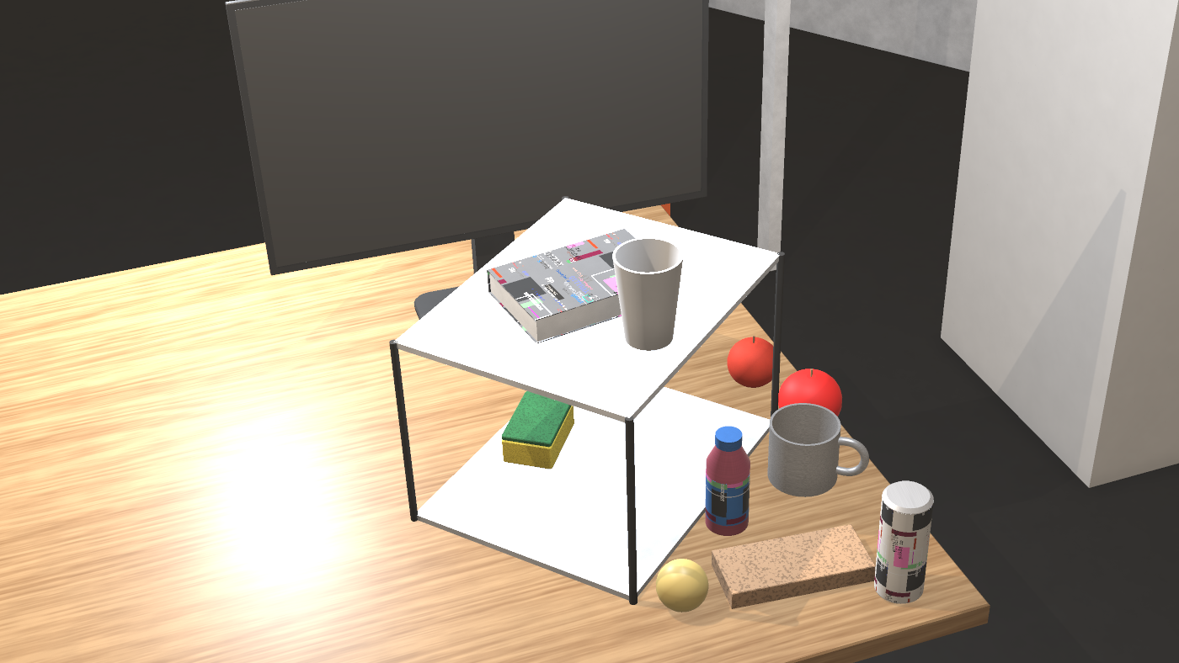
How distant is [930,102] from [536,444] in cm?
302.1

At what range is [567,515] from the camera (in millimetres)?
1854

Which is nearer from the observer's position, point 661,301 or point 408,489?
point 661,301

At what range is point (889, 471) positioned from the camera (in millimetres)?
3230

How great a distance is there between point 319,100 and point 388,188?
0.506ft

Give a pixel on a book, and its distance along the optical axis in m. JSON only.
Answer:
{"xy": [561, 287], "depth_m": 1.754}

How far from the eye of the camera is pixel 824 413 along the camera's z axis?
6.226 feet

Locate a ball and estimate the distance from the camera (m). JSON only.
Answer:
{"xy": [682, 585], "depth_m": 1.692}

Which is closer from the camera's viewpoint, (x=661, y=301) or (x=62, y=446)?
(x=661, y=301)

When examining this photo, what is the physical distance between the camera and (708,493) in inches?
71.23

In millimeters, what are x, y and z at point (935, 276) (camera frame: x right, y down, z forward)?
(830, -132, 3840)

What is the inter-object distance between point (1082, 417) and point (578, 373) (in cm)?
176.1

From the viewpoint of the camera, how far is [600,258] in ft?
5.912

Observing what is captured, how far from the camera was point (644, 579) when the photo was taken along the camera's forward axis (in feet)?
5.774

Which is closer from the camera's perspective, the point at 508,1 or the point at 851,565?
the point at 851,565

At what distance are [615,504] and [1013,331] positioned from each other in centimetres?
168.3

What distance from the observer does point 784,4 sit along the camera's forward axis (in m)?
3.500

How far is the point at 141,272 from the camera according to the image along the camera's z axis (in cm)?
235.3

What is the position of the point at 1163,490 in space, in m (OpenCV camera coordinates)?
(1.132, 0.313, 3.156)
